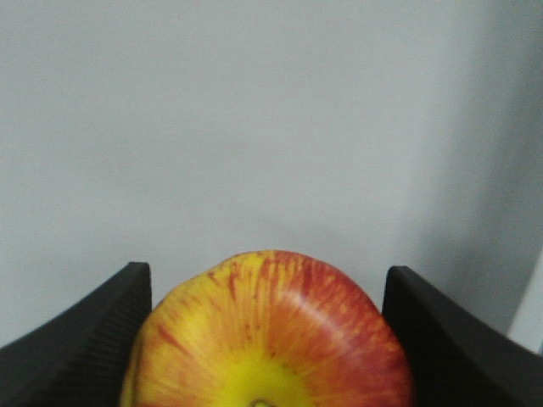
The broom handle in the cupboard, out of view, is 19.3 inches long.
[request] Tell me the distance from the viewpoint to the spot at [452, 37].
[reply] 18.0 cm
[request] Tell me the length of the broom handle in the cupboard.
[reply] The broom handle is 19.3 inches long.
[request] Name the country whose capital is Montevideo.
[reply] Montevideo is the capital of Uruguay.
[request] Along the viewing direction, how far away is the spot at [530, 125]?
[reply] 18.3 cm
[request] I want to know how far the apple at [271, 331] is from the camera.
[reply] 8.9 cm
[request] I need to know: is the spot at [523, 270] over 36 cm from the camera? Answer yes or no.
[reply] no
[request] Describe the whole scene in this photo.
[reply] A round red-and-yellow fruit that looks like an apple sits at the bottom of the view, between two dark gripper fingers. Behind it is a plain, pale grey surface with a darker, shadowy band towards the right.
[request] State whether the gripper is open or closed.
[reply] The gripper is open, with its two fingers spread apart on either side of the fruit.
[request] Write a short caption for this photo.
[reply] A red-and-yellow fruit between two dark gripper fingers against a pale grey background.
